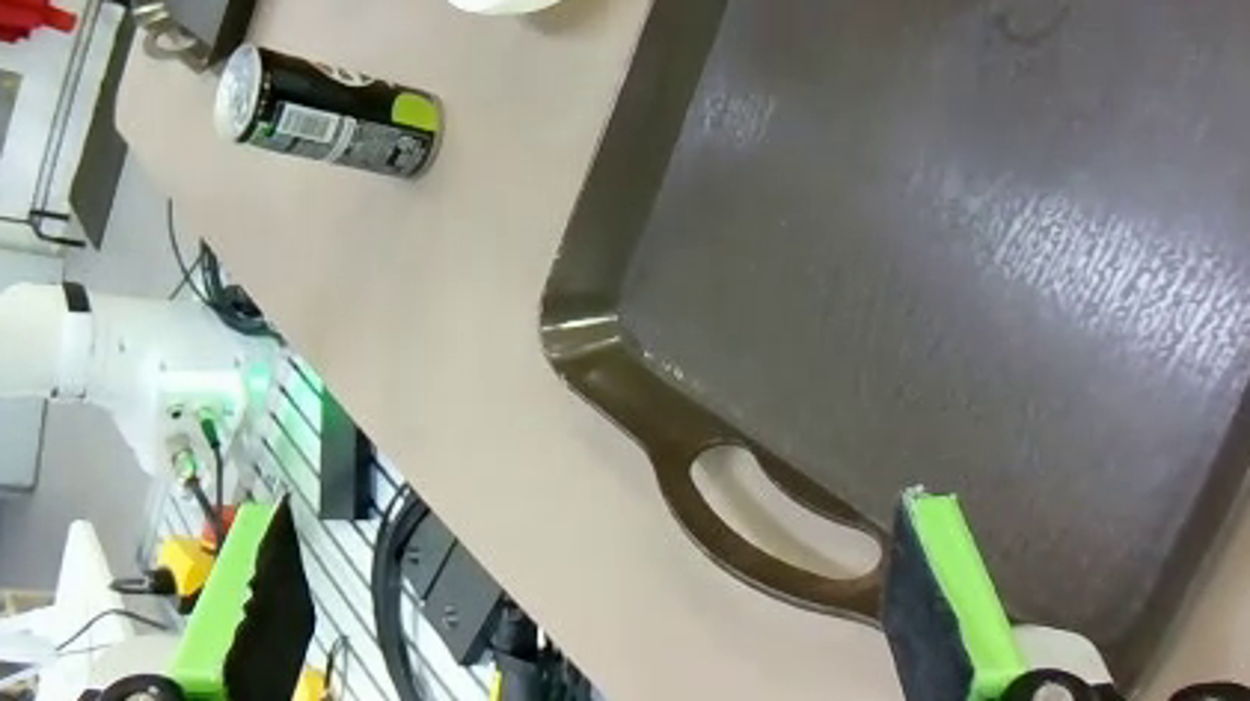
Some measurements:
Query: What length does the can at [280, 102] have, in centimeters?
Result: Around 12.2 centimeters, longest side.
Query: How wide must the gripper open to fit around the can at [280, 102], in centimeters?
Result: Roughly 4.8 centimeters.
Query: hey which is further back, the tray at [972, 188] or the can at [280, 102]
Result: The can is deeper.
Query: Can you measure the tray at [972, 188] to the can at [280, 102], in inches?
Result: About 13.3 inches, straight-line.
